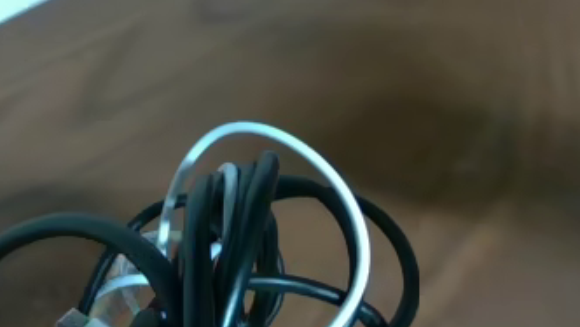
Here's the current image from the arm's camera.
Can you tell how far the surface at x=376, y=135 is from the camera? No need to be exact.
approx. 40 centimetres
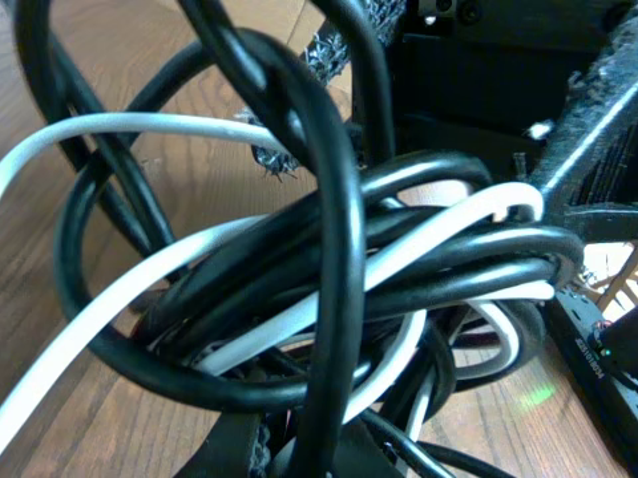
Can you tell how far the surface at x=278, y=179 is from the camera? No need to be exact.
approx. 44 centimetres
